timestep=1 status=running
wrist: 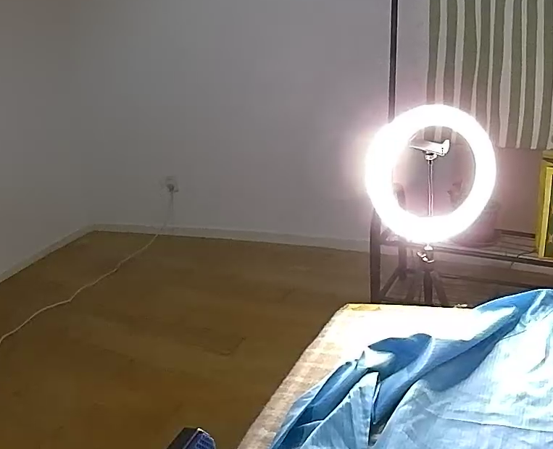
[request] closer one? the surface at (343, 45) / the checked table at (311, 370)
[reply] checked table at (311, 370)
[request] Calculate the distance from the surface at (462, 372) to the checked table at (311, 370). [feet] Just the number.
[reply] 0.7
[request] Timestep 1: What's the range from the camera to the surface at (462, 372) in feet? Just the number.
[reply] 1.9
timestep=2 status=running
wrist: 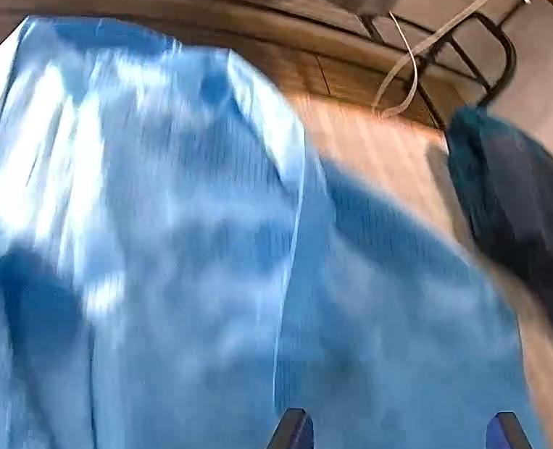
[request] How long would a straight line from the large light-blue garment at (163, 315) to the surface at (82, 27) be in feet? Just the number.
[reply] 1.0
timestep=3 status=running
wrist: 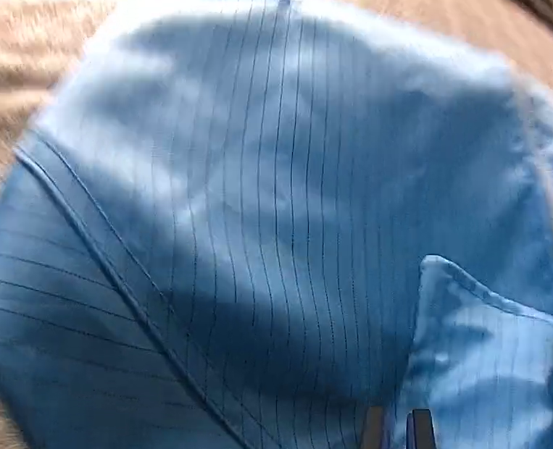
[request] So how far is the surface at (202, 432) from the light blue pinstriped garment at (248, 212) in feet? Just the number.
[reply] 0.2
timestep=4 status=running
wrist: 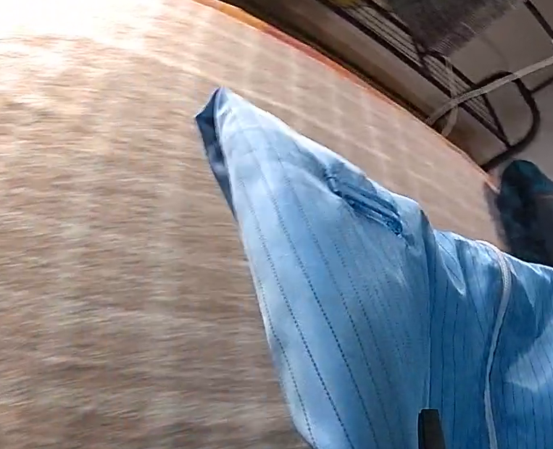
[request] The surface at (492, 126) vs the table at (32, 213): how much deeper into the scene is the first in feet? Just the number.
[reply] 3.3
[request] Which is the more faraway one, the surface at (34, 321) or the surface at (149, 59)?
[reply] surface at (149, 59)
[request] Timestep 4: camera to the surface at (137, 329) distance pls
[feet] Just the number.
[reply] 0.7
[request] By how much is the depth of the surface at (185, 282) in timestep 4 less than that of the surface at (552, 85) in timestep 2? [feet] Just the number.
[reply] 3.4
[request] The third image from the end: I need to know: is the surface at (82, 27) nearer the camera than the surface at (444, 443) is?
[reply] No.
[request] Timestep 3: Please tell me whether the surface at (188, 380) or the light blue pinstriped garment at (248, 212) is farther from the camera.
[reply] light blue pinstriped garment at (248, 212)
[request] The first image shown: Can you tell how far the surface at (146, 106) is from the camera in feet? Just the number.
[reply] 7.3
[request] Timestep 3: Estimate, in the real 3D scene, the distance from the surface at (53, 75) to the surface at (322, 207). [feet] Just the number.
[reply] 0.4
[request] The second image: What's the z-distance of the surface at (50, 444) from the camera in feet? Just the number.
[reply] 0.6
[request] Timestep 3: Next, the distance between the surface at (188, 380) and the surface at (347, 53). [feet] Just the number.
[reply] 0.4
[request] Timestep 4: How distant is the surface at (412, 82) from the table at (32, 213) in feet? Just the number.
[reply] 4.4
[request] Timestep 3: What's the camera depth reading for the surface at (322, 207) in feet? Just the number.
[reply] 0.5
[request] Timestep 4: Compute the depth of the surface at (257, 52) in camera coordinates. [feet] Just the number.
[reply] 1.3
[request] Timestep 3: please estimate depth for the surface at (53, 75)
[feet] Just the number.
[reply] 0.6
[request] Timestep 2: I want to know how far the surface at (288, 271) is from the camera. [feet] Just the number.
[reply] 1.0
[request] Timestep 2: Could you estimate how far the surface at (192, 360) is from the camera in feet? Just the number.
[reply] 0.8
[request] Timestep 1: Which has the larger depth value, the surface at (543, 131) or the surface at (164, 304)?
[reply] surface at (164, 304)
